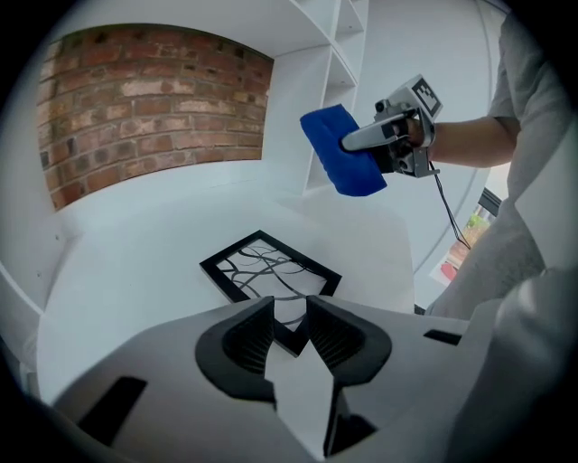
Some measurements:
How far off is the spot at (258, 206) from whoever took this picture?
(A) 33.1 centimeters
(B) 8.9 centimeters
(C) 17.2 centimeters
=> (A) 33.1 centimeters
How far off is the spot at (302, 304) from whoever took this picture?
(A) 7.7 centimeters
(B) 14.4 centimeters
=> (B) 14.4 centimeters
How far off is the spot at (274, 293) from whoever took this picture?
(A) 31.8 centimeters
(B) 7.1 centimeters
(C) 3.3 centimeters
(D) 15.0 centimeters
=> (D) 15.0 centimeters
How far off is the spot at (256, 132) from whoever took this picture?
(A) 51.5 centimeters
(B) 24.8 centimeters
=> (A) 51.5 centimeters
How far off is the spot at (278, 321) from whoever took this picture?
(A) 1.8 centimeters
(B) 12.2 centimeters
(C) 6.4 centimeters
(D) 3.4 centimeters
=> (B) 12.2 centimeters
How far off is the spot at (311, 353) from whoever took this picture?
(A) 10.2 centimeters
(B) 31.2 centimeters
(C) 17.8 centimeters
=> (A) 10.2 centimeters
